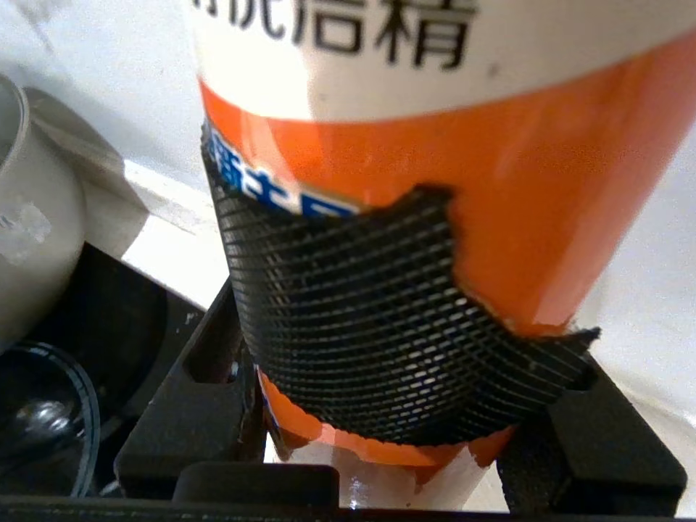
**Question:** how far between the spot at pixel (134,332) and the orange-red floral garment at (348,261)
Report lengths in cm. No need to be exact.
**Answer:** not in frame

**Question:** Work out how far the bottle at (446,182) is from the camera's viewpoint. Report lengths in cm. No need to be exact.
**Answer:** 5 centimeters

